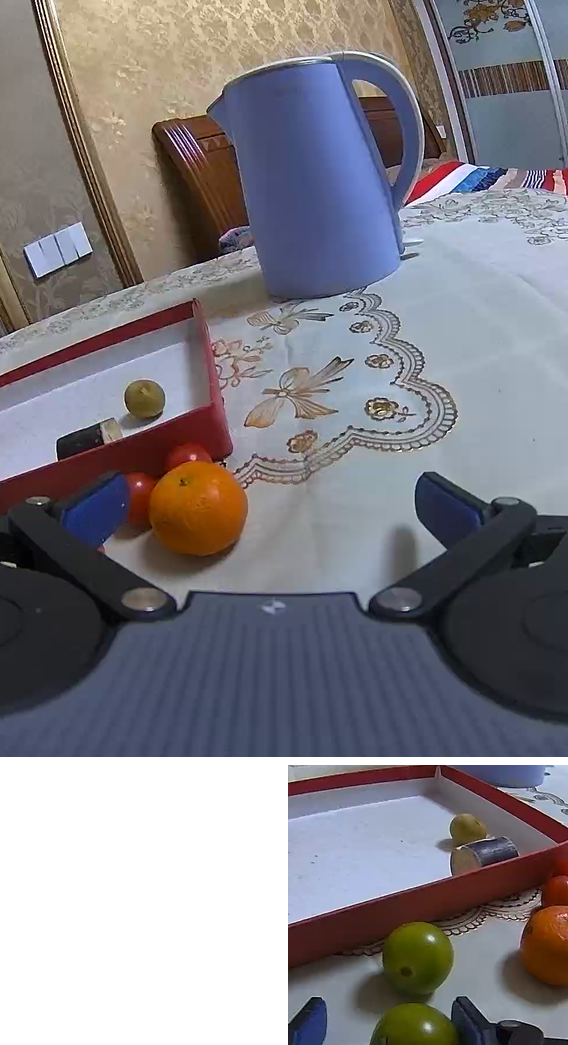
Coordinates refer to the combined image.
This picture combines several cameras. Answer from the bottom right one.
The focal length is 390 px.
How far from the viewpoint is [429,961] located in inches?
6.67

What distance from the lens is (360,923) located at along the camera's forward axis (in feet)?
0.622

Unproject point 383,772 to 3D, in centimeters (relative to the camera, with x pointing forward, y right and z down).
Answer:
(36.6, -4.3, -13.1)

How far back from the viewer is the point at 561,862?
26.7cm

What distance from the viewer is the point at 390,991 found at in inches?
7.21

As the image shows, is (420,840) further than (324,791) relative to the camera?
No

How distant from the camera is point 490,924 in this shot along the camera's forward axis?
0.233 meters

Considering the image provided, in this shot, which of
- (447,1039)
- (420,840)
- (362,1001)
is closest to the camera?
(447,1039)

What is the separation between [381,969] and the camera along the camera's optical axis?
0.194m

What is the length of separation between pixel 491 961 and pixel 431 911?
0.142 ft

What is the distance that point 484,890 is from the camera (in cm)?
23.2

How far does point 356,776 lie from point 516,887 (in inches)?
7.70

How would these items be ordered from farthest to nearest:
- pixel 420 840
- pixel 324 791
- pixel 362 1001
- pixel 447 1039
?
1. pixel 324 791
2. pixel 420 840
3. pixel 362 1001
4. pixel 447 1039

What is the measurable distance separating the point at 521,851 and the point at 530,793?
0.568 ft

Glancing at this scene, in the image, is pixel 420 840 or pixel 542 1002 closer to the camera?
pixel 542 1002

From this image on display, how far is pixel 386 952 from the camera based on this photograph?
17.3 centimetres

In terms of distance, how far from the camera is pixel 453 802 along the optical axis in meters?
0.385

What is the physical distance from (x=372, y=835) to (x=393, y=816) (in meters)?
0.046

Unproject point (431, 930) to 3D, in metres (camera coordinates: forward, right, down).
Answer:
(0.176, 0.002, 0.012)

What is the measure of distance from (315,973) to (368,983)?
0.027m

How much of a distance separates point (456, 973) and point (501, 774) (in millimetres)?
348

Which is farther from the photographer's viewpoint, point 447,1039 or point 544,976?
point 544,976

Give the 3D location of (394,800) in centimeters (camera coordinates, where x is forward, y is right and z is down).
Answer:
(38.2, -3.2, -10.6)
